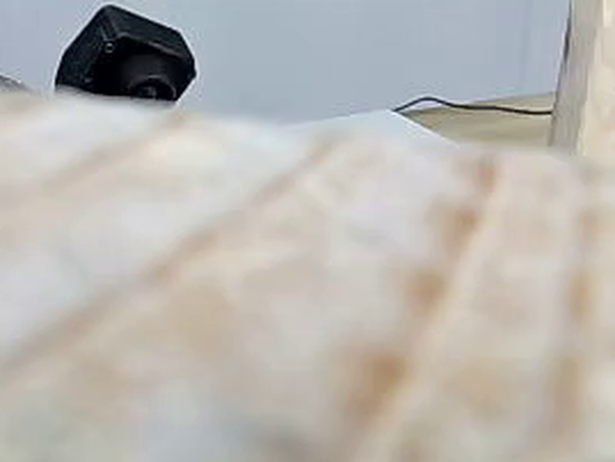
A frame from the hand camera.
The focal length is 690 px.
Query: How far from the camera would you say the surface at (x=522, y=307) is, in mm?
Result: It's roughly 56 millimetres from the lens.
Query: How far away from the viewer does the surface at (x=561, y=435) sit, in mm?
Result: The depth is 49 millimetres.
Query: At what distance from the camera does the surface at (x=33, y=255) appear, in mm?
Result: 51 millimetres or so.
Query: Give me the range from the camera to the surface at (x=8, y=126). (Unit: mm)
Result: 64 millimetres from the camera.
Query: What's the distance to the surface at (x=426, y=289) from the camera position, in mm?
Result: It's roughly 56 millimetres from the lens.
